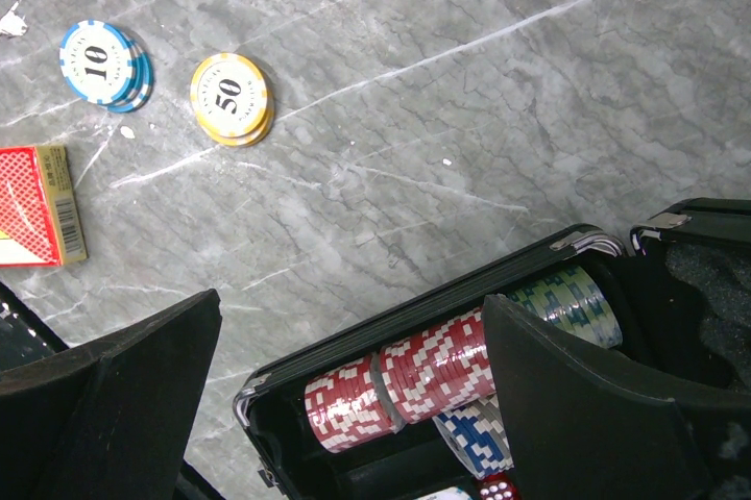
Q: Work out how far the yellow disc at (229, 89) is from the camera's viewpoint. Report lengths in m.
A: about 0.222 m
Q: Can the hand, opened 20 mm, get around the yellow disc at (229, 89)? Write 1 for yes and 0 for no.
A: 0
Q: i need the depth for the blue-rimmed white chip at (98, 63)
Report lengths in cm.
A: about 22.7 cm
